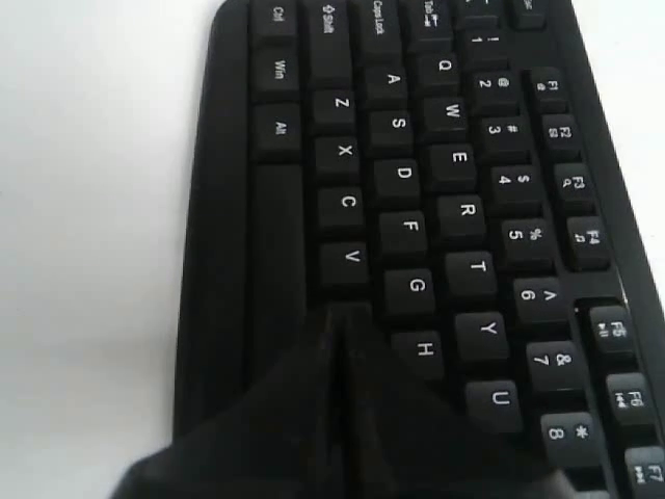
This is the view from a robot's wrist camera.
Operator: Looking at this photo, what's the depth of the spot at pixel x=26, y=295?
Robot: about 0.164 meters
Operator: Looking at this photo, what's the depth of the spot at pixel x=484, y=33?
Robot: about 0.188 meters
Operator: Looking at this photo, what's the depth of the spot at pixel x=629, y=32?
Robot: about 0.218 meters
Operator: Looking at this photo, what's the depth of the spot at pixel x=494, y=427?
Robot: about 0.137 meters
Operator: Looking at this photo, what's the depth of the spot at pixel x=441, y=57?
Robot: about 0.184 meters
